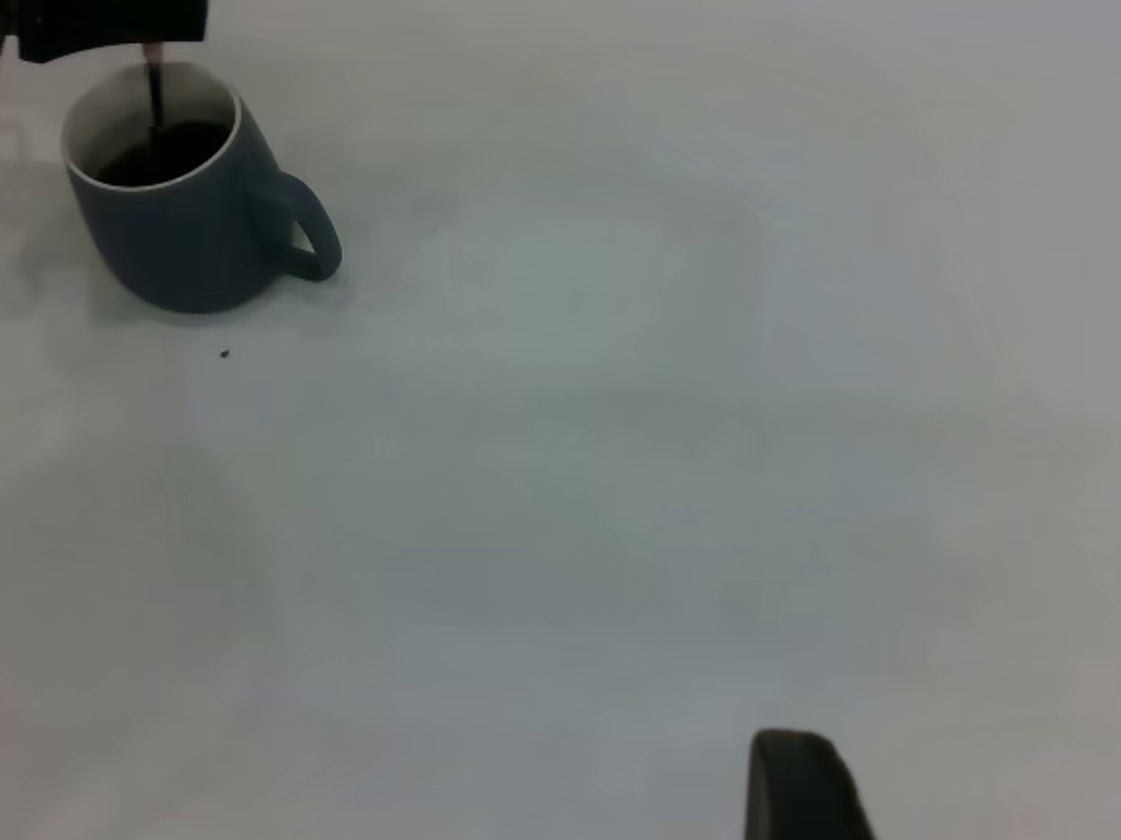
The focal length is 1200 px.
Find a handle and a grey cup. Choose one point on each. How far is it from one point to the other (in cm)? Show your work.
Handle: pixel (285, 192), depth: about 48.4 cm
Grey cup: pixel (198, 242), depth: about 48.2 cm
Offset in the image plane: about 4.0 cm
Depth offset = 48.4 - 48.2 = 0.2 cm
Total distance = sqrt(offset in the image plane^2 + depth offset^2) = sqrt(4.0^2 + 0.2^2) = 4.0 cm
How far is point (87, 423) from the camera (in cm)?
50.2
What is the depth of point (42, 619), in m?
0.461
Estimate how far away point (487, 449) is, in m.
0.490
